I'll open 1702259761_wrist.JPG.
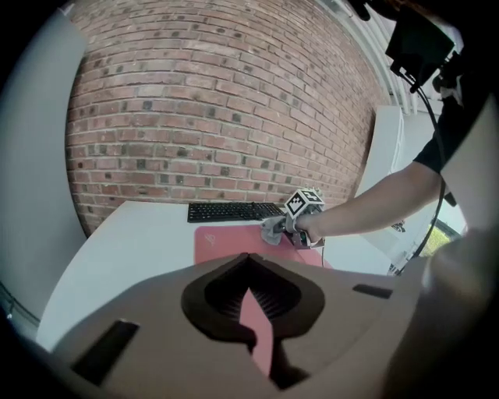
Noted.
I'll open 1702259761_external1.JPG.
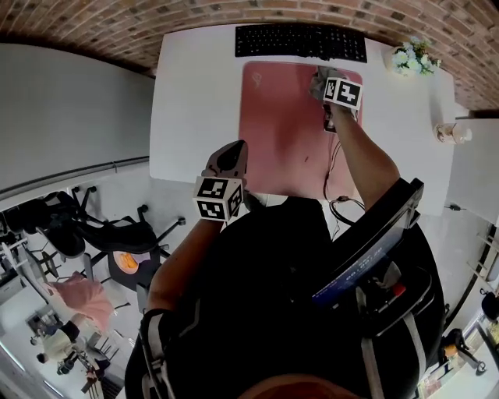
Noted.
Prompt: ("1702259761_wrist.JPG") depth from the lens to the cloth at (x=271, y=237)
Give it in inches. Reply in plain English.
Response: From where the picture was taken, the cloth at (x=271, y=237) is about 15.9 in away.

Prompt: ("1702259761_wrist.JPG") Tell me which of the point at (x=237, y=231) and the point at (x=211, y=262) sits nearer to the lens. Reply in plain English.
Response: Measured from the camera, the closer of the point at (x=237, y=231) and the point at (x=211, y=262) is the point at (x=211, y=262).

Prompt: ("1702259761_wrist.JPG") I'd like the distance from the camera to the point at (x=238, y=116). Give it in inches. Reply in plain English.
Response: The point at (x=238, y=116) has a depth from the camera of 17.2 in.

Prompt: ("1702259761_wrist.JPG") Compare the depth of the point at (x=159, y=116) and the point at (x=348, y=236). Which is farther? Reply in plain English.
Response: Checking the point at (x=159, y=116) against the point at (x=348, y=236), the farther from the camera turns out to be the point at (x=348, y=236).

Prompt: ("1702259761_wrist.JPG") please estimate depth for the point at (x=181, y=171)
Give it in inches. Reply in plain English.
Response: Along the camera's viewing axis, the point at (x=181, y=171) is 17.7 in out.

